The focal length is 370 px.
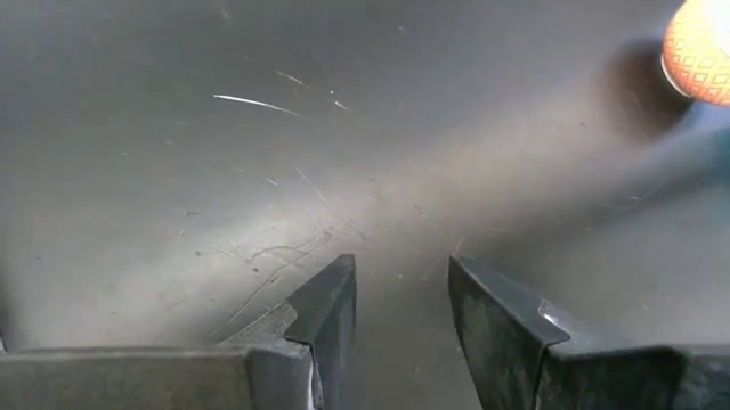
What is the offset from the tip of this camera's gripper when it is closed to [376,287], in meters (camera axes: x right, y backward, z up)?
(-0.005, -0.115, -0.029)

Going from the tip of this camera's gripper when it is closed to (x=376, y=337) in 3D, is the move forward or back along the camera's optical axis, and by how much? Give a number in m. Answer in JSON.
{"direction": "forward", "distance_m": 0.107}

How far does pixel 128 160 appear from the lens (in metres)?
0.20

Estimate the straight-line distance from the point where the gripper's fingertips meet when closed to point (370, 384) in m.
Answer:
0.13

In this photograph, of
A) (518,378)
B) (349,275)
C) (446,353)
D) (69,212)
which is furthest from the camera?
(446,353)

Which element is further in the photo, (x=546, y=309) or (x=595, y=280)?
(x=595, y=280)

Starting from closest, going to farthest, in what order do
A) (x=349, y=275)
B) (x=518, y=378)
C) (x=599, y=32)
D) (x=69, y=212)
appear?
1. (x=518, y=378)
2. (x=349, y=275)
3. (x=69, y=212)
4. (x=599, y=32)

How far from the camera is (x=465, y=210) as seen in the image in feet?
0.85

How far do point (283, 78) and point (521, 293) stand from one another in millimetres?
214

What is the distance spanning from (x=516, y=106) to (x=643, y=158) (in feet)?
0.45

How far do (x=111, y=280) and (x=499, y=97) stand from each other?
0.946 ft

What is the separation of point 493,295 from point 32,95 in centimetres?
25.1

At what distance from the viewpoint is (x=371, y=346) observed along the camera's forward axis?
214 mm

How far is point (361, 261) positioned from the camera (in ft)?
0.74

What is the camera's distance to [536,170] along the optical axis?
28.7 centimetres

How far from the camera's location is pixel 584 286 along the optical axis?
271mm

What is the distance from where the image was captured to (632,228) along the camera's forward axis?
0.987ft

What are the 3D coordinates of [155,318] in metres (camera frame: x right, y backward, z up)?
(-0.108, -0.186, -0.056)

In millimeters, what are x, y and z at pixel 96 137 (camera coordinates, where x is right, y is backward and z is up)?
(-149, -200, 39)

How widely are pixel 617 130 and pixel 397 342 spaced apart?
0.28 metres

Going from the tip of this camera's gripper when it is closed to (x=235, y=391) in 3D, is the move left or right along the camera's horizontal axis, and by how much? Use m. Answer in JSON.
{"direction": "left", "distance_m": 0.023}

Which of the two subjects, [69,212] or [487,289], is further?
[69,212]

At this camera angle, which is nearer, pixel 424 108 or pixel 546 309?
pixel 546 309

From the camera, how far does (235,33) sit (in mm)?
241

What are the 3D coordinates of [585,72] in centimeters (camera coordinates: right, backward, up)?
(19.9, -33.5, 12.5)

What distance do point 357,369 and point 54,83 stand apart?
0.758 feet

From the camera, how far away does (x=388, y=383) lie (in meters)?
0.21
